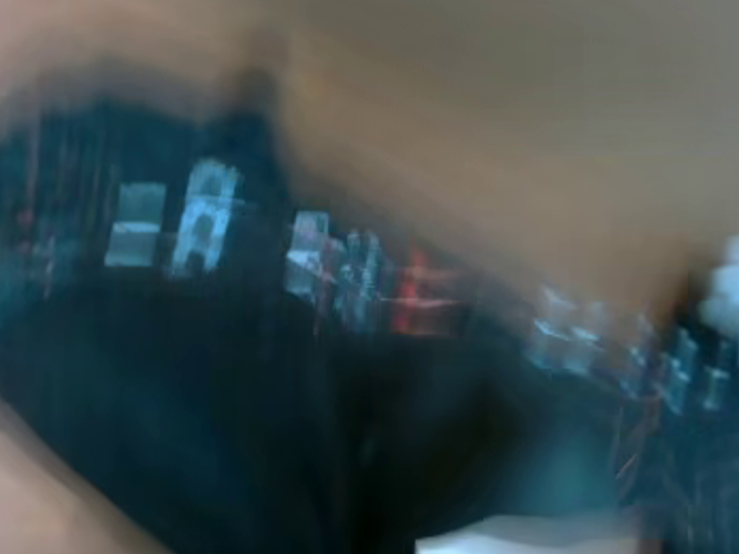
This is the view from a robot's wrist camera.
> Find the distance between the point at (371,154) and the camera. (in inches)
The point at (371,154) sits about 23.8 in away.
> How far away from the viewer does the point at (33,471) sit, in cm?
Roughly 42.0 cm.
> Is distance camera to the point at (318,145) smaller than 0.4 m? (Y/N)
N
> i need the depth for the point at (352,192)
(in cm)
60.3 cm.
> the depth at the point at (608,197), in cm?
It's 64.9 cm away.
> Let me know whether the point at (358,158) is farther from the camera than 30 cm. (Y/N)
Y
